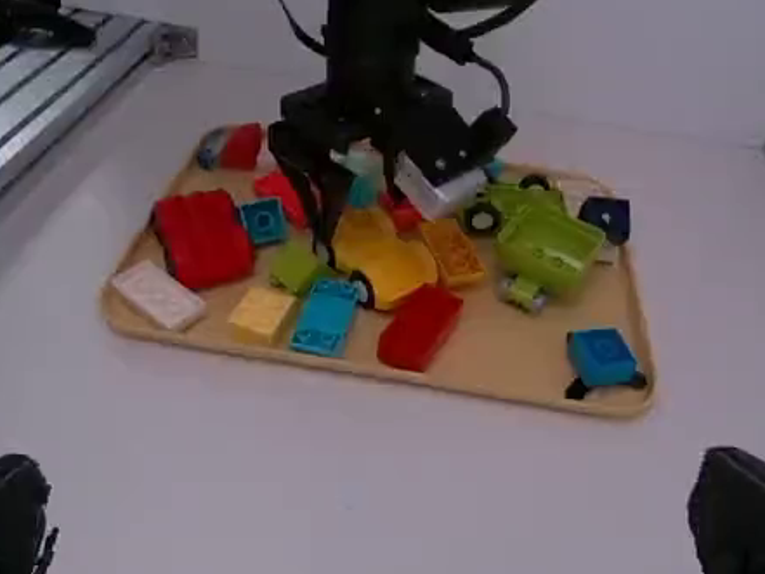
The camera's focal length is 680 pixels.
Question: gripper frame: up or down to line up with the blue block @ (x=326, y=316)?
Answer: To aim directly at the blue block @ (x=326, y=316), the end effector must shift, in its own frame, down.

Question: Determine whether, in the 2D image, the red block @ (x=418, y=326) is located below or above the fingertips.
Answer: The red block @ (x=418, y=326) appears above the fingertips in the 2D image.

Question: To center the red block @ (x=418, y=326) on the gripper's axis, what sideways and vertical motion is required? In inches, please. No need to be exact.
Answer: The sideways and vertical offset from the gripper's axis to the red block @ (x=418, y=326) is 1 in to the right and 7 in down.

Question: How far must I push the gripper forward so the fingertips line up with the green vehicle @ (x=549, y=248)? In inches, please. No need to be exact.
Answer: 15 in or so.

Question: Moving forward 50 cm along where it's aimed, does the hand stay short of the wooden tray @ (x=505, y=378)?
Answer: nope

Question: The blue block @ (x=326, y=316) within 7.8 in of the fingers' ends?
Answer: nope

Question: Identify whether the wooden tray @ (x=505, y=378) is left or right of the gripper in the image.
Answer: Should be right.

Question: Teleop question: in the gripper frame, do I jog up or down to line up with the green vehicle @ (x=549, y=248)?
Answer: Go down.

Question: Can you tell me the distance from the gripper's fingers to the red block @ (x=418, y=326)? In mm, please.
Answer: Looks like 354 mm.

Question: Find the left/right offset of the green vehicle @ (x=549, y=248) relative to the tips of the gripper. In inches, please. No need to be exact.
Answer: Roughly 5 in to the right.

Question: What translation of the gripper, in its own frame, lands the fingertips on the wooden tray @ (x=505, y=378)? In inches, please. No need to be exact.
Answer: Shift 3 in to the right, 8 in down and 12 in forward.

